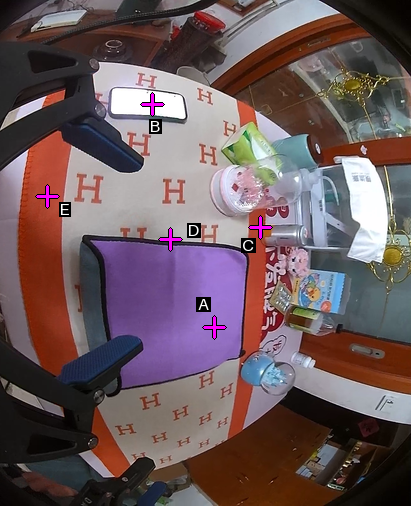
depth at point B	291 millimetres.
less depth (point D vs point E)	Point E.
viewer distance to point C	470 millimetres.
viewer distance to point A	398 millimetres.
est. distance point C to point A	266 millimetres.
